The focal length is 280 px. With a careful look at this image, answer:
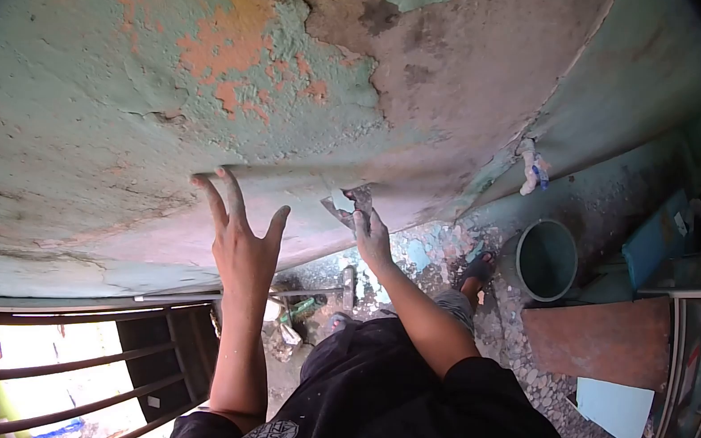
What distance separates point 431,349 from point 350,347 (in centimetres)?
15.0

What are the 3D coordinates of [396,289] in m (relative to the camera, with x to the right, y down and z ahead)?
(0.086, 0.129, 0.489)

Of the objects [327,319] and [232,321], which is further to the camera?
[327,319]

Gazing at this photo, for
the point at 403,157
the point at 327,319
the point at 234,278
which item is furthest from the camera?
the point at 327,319

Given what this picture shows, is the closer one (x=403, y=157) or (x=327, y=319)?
(x=403, y=157)

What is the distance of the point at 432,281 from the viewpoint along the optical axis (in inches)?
52.61

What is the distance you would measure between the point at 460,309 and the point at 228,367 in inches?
23.42

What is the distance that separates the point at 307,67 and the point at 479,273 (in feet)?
4.412

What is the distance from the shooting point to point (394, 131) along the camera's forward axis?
32.2cm

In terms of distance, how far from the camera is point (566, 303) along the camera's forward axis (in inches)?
40.84

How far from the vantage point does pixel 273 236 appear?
0.317 meters

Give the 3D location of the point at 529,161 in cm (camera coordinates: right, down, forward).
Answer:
(35.1, -11.6, 44.7)

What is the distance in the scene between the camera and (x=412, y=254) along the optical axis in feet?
4.503

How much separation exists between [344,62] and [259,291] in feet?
0.804

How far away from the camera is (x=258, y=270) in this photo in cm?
28.5

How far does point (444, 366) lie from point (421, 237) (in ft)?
3.346

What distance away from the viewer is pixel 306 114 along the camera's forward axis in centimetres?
24.2

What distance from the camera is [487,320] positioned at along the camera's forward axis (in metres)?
1.270

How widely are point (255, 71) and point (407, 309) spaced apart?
43.0 centimetres

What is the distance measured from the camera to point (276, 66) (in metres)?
0.171

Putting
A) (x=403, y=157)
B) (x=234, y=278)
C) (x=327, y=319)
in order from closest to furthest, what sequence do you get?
(x=234, y=278) → (x=403, y=157) → (x=327, y=319)

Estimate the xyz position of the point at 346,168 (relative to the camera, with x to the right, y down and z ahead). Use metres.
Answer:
(-0.006, -0.074, 0.396)
